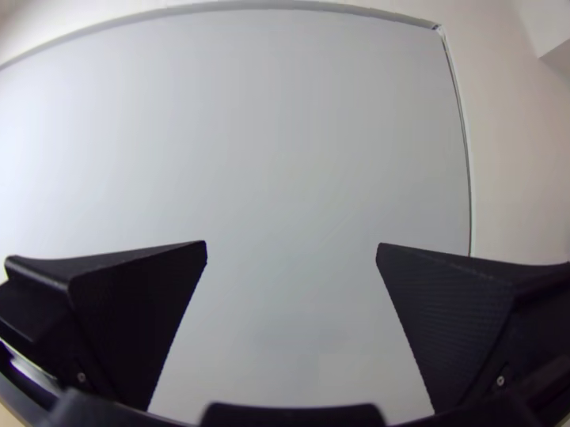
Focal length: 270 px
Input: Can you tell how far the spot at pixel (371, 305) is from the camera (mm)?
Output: 574 millimeters
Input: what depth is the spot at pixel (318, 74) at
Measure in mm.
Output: 549 millimeters
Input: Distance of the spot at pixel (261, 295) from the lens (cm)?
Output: 56.3 centimeters
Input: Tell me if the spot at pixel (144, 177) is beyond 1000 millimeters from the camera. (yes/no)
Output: No
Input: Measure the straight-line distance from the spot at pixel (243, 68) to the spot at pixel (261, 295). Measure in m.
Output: 0.502 meters
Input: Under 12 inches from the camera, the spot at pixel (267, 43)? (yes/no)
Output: No
